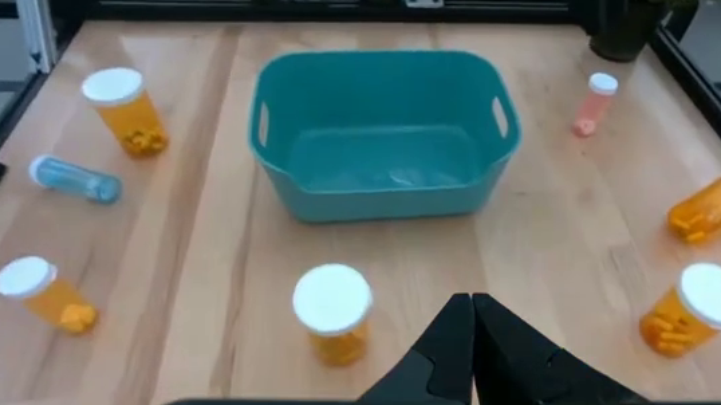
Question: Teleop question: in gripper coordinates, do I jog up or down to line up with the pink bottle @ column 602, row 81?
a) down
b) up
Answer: b

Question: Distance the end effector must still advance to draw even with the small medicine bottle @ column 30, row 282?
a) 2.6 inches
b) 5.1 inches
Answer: b

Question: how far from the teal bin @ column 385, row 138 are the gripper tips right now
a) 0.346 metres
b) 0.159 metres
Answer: a

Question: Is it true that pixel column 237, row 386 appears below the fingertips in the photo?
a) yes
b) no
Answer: a

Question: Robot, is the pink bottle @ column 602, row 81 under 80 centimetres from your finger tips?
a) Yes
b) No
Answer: a

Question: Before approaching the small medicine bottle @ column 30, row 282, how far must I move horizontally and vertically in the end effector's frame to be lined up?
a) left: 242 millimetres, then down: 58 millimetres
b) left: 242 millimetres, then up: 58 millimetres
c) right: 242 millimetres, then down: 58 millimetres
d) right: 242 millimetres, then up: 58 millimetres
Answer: a

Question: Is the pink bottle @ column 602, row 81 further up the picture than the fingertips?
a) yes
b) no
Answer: a

